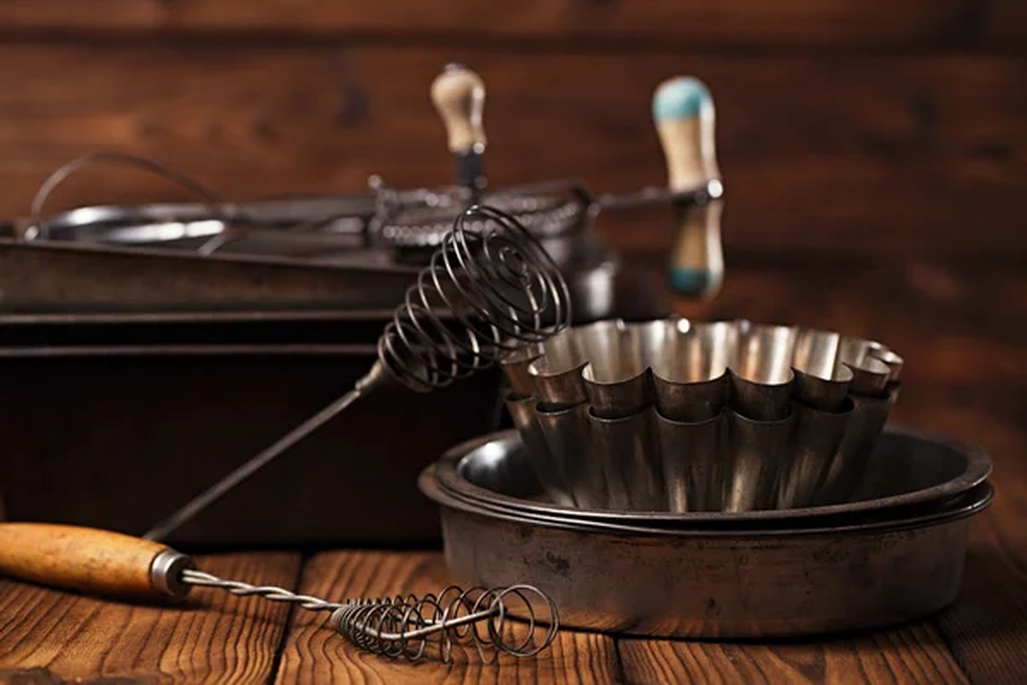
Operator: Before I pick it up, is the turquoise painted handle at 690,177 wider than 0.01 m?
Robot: yes
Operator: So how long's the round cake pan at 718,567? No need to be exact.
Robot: about 0.20 m
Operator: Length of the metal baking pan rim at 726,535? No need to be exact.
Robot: about 0.23 m
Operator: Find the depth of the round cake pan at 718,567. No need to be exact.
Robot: about 0.86 m
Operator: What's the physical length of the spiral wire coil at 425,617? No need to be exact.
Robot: about 0.15 m
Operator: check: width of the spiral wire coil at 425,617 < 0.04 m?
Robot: yes
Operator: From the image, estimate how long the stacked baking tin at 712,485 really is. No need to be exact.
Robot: about 0.22 m
